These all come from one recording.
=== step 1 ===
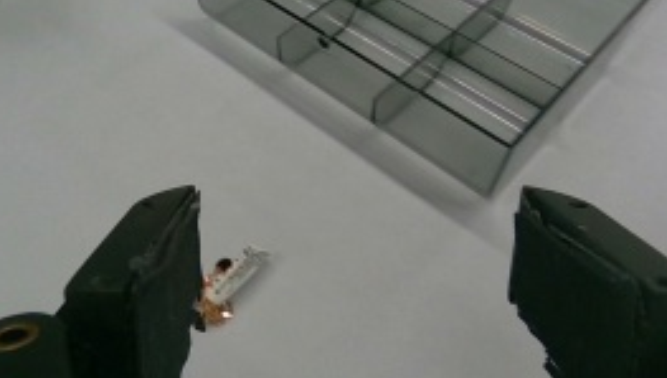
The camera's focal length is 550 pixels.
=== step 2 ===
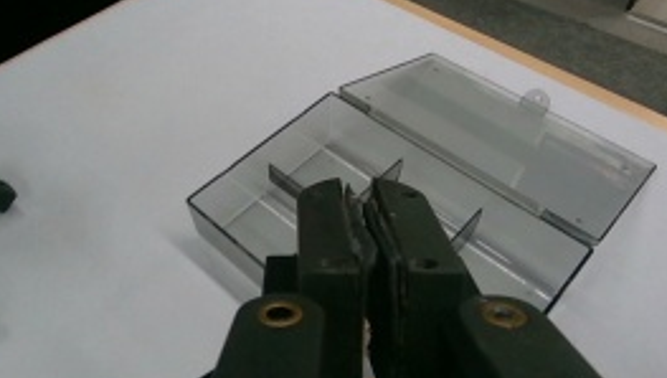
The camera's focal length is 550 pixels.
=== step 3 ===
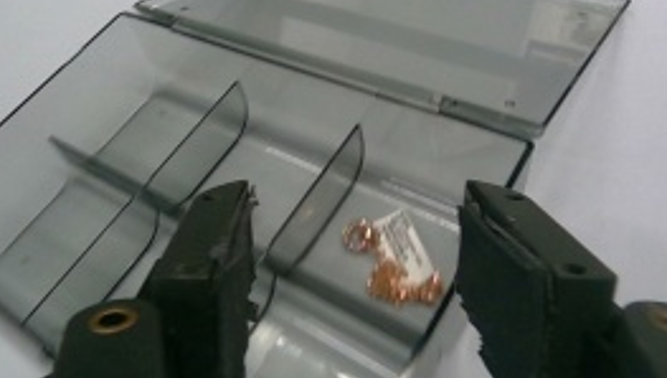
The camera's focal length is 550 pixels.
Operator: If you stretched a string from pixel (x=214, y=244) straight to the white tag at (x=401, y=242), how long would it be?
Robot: 0.125 m
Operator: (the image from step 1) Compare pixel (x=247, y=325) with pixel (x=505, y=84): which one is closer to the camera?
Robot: pixel (x=247, y=325)
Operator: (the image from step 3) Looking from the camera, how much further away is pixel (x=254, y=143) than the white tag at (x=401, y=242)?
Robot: 0.037 m
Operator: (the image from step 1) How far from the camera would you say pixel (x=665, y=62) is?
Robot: 0.297 m
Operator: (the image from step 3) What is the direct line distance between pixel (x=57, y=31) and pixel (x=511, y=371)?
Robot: 0.330 m
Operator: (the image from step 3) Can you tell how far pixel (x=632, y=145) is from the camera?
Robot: 0.209 m
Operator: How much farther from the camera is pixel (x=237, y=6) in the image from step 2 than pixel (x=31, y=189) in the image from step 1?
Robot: 0.265 m
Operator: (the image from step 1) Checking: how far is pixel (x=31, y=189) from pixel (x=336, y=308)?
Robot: 0.146 m
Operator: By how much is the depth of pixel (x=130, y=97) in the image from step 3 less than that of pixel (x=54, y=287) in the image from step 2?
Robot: 0.064 m
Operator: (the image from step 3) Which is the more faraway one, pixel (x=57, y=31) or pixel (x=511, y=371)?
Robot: pixel (x=57, y=31)
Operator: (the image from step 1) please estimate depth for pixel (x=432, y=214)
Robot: 0.239 m
